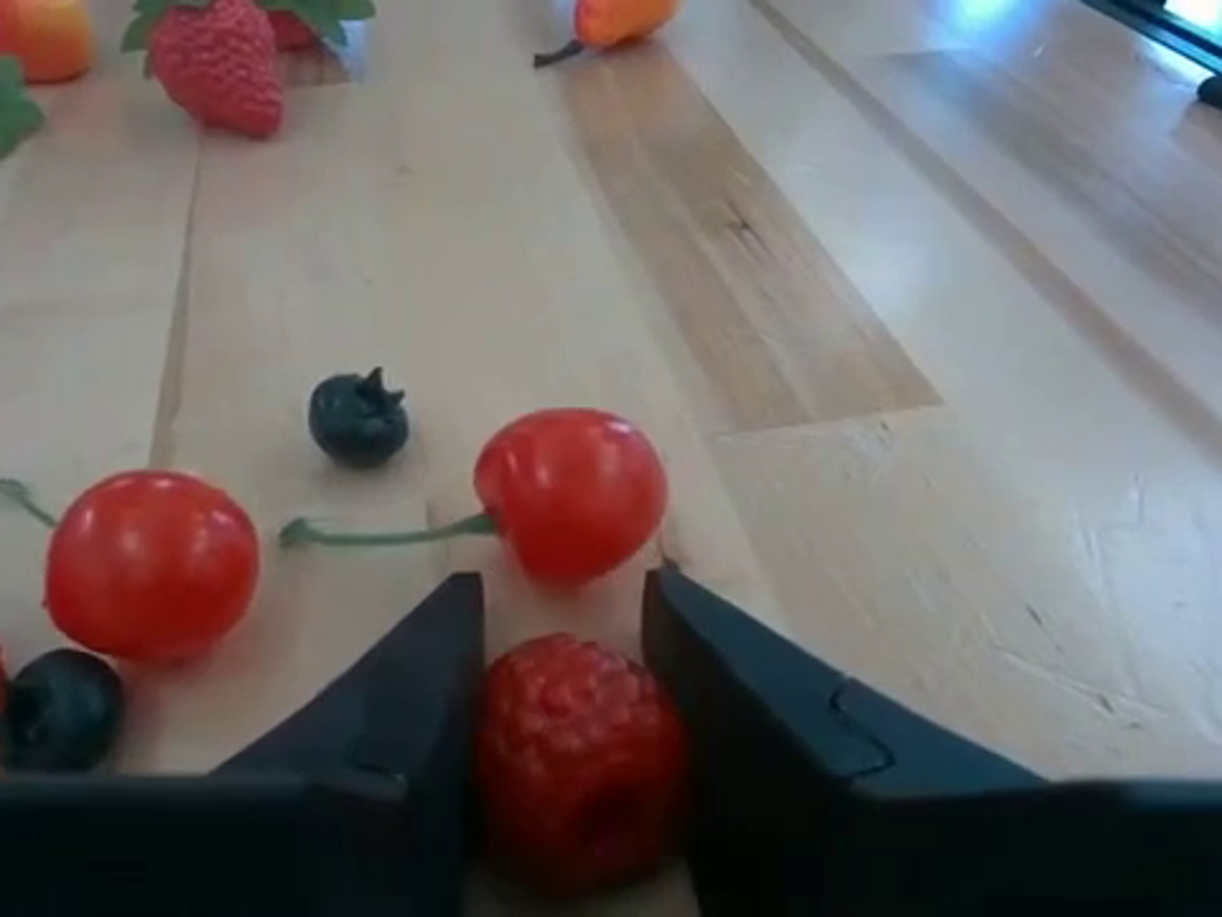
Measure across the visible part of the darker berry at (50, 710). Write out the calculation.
Real size ≈ 1.3 cm
Edge pixels: (3, 710), (123, 710)
Apparent size = 123 − 3 = 120 px
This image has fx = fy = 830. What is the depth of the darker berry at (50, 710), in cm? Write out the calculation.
Distance from the camera = focal length × real size / apparent size = 830 × 1.3 / 120 = 9.0 cm
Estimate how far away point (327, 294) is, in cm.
16.5
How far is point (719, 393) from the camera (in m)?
0.143
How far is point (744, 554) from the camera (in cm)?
12.0
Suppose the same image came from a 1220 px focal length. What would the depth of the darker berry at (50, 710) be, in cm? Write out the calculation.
Distance from the camera = focal length × real size / apparent size = 1220 × 1.3 / 120 = 13.2 cm
